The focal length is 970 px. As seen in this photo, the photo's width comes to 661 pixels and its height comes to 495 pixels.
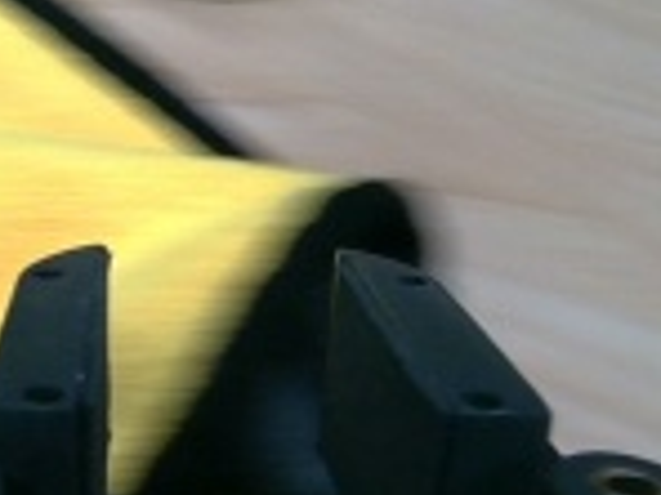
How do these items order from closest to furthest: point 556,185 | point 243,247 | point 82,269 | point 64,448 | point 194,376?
point 64,448
point 82,269
point 194,376
point 243,247
point 556,185

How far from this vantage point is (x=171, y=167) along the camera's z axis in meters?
0.184

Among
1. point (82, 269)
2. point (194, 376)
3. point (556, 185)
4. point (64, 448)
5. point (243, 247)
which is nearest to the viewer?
point (64, 448)

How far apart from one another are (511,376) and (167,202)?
0.107 meters

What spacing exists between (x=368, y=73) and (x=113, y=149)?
0.065 m

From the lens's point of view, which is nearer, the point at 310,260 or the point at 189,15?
the point at 310,260

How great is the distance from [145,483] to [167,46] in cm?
11.4

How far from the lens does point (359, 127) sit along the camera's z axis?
21.1cm

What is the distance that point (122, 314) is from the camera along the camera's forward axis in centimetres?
15.8

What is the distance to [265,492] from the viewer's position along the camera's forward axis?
0.132 metres

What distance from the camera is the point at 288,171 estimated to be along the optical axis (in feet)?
0.632

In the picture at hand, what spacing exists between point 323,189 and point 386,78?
47 millimetres

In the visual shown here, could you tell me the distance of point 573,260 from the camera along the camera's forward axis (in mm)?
199

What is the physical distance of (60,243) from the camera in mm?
166

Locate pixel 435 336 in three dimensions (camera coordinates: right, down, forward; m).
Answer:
(0.009, 0.008, 0.089)

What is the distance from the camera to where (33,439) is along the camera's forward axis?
0.070 m

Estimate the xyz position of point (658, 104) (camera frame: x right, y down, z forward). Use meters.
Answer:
(0.071, -0.032, 0.236)

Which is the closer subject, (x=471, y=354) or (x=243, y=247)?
(x=471, y=354)

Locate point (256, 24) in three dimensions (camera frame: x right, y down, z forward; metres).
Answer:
(-0.018, -0.051, 0.225)

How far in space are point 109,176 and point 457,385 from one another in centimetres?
11.3

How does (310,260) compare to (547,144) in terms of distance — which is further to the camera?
(547,144)

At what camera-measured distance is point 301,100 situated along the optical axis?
0.212 metres

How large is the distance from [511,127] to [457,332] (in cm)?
13.8
